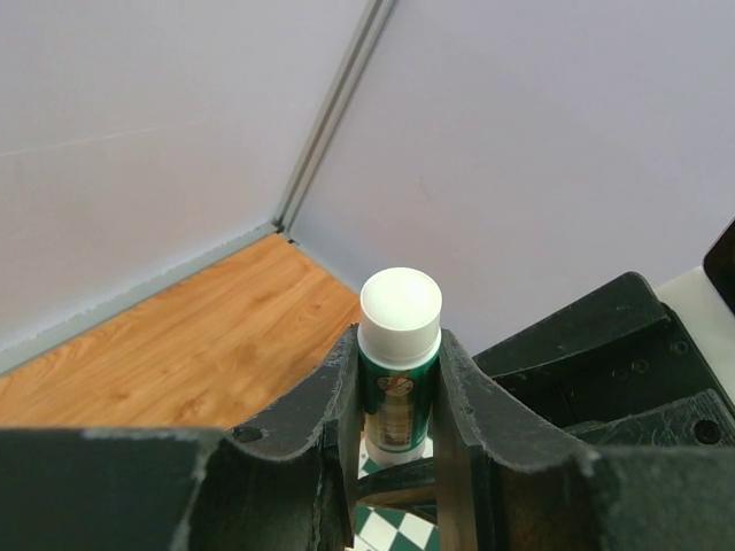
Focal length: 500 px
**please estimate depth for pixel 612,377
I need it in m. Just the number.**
0.175

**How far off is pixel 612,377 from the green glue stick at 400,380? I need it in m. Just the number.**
0.104

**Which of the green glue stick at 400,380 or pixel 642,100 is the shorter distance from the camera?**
green glue stick at 400,380

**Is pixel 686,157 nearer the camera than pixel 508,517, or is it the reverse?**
pixel 508,517

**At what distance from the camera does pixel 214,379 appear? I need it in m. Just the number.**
0.619

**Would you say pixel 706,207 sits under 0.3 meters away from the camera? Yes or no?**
no

